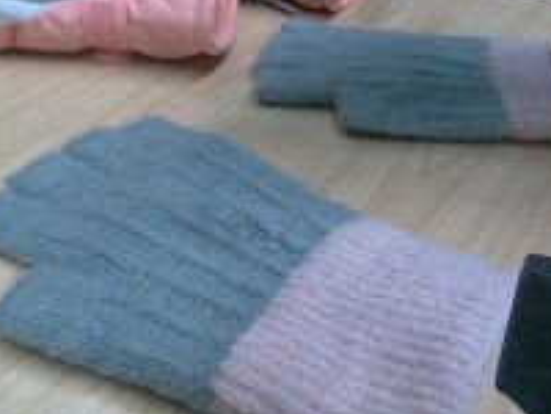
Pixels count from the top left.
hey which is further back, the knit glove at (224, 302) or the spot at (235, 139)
The spot at (235, 139).
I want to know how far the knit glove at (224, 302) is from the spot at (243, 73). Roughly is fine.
17 centimeters.
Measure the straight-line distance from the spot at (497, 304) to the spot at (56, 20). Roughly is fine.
23 centimeters.
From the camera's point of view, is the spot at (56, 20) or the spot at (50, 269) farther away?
The spot at (56, 20).
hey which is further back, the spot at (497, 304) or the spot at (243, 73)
The spot at (243, 73).
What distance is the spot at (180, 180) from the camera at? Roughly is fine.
20 centimeters.
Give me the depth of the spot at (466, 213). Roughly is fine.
22 centimeters.
